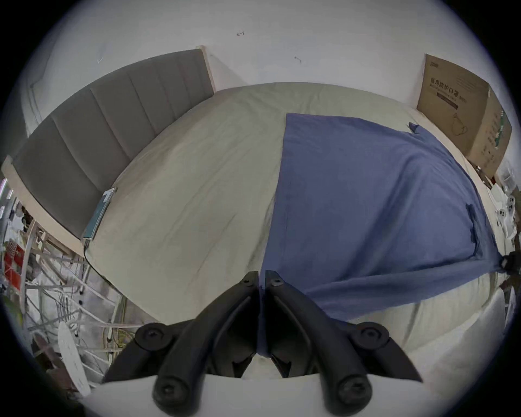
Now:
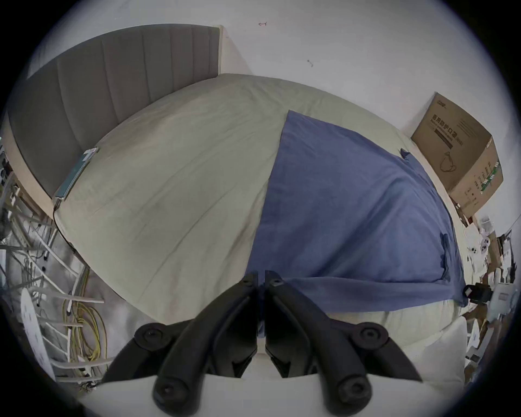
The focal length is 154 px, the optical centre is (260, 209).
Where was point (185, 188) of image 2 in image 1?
[200, 212]
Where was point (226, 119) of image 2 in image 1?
[229, 137]
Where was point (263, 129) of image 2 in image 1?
[265, 139]
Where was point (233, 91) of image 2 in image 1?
[231, 108]
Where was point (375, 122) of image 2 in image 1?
[376, 102]
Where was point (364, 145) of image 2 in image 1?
[369, 129]
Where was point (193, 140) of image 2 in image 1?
[201, 165]
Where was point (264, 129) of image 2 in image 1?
[266, 138]
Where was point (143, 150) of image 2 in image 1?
[158, 183]
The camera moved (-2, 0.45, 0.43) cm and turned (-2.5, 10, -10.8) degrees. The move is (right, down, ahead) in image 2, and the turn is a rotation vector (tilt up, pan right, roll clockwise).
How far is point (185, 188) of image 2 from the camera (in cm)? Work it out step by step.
Match in image 1: (200, 212)
Lens distortion: too large to triangulate
Depth by eye ≈ 19.5 cm
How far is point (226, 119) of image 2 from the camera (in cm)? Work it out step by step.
Match in image 1: (229, 137)
Lens distortion: too large to triangulate
Depth by eye ≈ 31.7 cm
